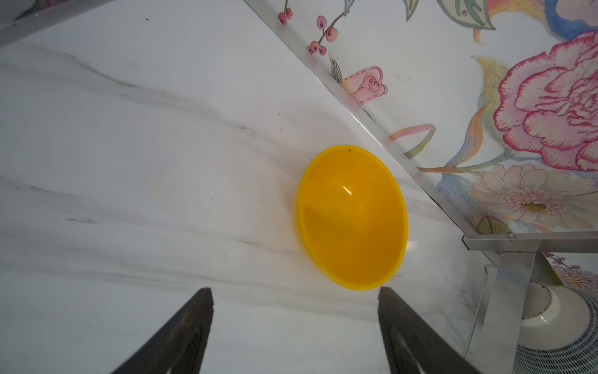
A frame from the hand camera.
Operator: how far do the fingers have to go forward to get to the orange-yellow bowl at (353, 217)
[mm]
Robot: ~119 mm
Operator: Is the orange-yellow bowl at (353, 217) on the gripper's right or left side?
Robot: right
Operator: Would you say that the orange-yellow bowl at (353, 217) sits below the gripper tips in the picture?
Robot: no
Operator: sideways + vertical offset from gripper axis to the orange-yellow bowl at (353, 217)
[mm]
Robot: 62 mm to the right, 41 mm down
